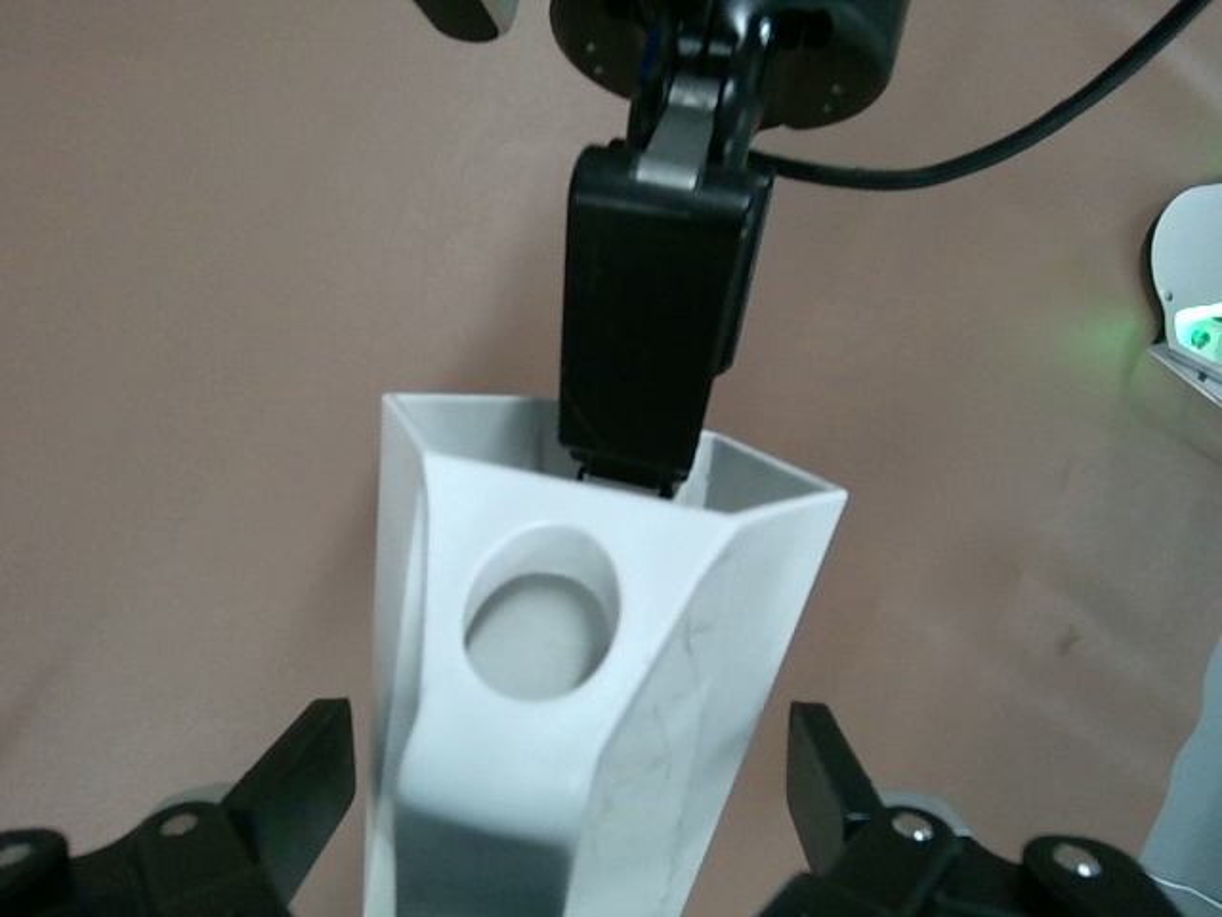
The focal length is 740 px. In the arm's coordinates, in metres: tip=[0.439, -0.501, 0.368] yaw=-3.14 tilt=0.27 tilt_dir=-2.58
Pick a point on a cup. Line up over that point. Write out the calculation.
Cup: at (594, 709)
Where the gripper would land: (570, 746)
Gap right in the image ≈ -0.001 m
Gap up in the image ≈ 0.017 m
Image right, in the arm's axes = (cos(yaw), sin(yaw)) = (cos(-3.14), sin(-3.14)) = (-1.000, -0.002)
Image up, in the arm's axes = (-sin(yaw), cos(yaw)) = (0.002, -1.000)
Move = gap right × image right + gap up × image up = -0.001 × (-1.000, -0.002) + 0.017 × (0.002, -1.000) = (0.001, -0.017) m
Target = tip + move = (0.439, -0.501) + (0.001, -0.017) = (0.440, -0.518) m
Length of the move = √(0.001² + (-0.017)²) = 0.017 m
Lined up before moving (within 0.02 m)? 0.017 < 0.02, so yes
